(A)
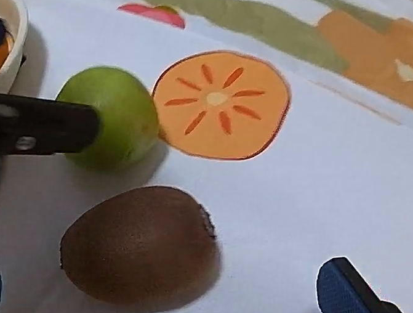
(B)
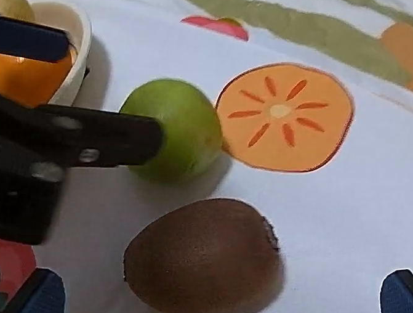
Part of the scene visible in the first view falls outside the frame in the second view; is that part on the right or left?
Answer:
right
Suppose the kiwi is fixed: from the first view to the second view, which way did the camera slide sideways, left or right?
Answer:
left
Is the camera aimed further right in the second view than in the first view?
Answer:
no
